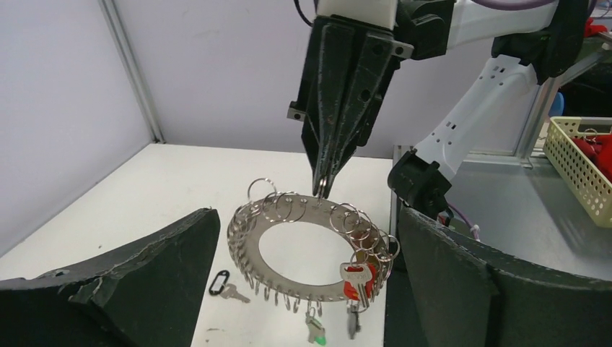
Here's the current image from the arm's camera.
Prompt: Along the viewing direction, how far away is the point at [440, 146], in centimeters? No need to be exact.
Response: 47

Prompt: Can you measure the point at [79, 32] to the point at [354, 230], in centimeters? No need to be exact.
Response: 85

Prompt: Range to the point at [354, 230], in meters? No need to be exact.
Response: 0.22

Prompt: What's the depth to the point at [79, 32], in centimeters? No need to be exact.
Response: 72

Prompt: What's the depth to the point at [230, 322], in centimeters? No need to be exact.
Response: 44

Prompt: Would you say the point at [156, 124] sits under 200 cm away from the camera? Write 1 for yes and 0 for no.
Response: 1

